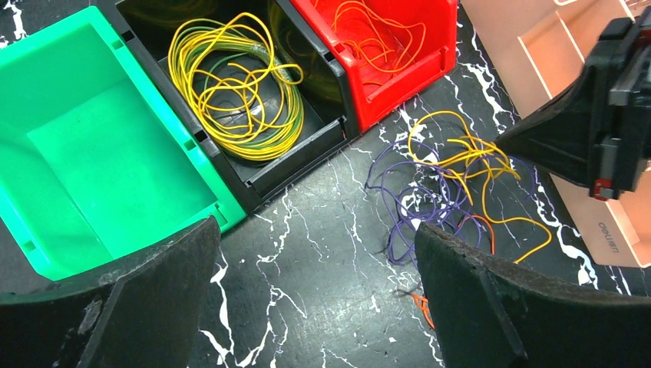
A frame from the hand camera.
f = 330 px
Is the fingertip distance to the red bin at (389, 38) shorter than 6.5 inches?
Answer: no
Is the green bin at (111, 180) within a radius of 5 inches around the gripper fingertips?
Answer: no
